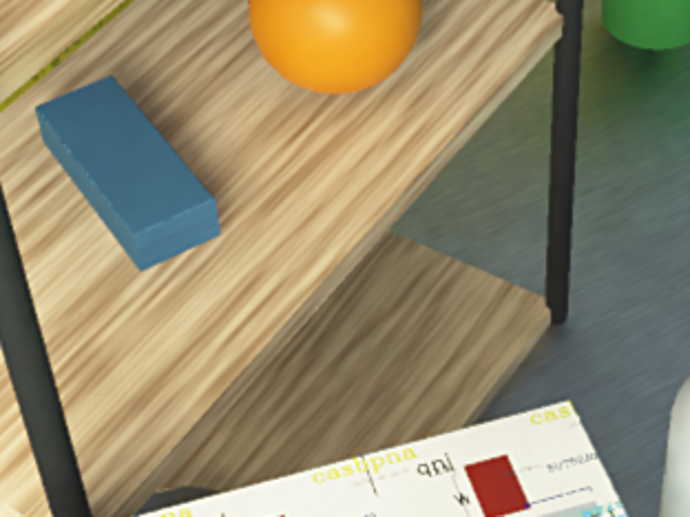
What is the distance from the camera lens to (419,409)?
0.89 m

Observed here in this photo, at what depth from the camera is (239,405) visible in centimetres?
89.7

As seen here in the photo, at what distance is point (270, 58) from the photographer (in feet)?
2.39

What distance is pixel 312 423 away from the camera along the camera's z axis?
34.87 inches

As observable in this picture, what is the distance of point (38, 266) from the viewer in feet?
2.26

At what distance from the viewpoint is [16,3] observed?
1.553 ft

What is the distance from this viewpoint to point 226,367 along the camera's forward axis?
0.65 meters

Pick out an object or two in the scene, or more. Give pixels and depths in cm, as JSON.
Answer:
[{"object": "block", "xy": [129, 173], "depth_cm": 69.3}]
